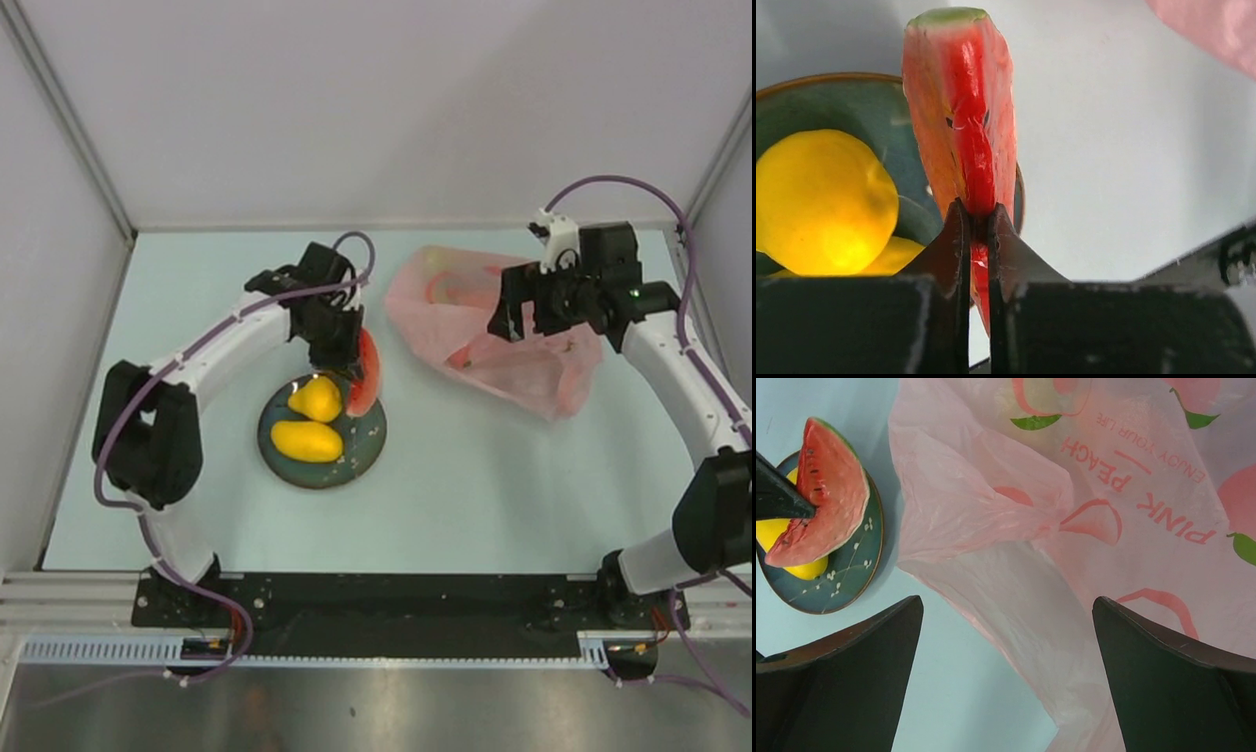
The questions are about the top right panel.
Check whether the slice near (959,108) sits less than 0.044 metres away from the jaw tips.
no
